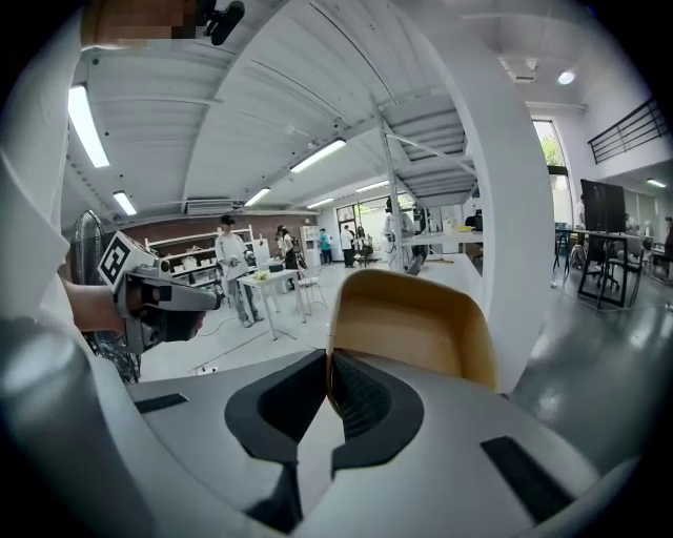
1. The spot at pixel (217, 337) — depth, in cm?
Approximately 199.8cm.
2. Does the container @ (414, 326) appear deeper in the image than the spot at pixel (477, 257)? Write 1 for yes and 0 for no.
0
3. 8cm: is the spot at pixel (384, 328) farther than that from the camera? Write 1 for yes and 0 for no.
1
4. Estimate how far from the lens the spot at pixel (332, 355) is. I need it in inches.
The depth is 3.9in.
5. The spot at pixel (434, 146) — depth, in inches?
Maybe 46.1in.
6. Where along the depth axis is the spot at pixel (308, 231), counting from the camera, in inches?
I'd say 208.0in.
